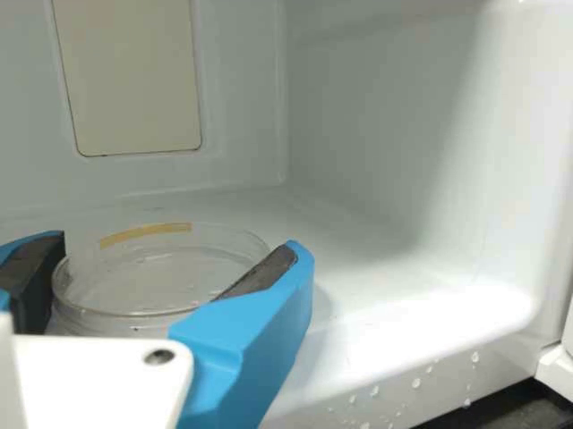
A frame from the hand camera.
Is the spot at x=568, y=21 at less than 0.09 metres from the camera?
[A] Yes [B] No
[B] No
